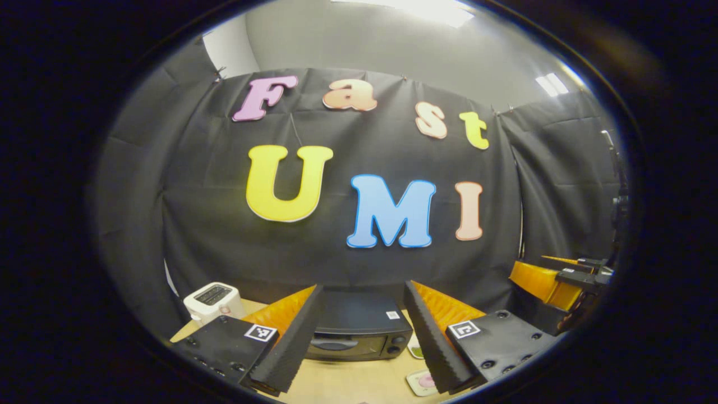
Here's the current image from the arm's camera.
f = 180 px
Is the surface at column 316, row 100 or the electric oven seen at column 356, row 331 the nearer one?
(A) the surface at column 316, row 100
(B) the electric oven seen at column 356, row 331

(B)

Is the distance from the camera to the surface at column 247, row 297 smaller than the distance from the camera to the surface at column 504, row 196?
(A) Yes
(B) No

(A)

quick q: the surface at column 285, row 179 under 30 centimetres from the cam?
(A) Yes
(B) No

(B)

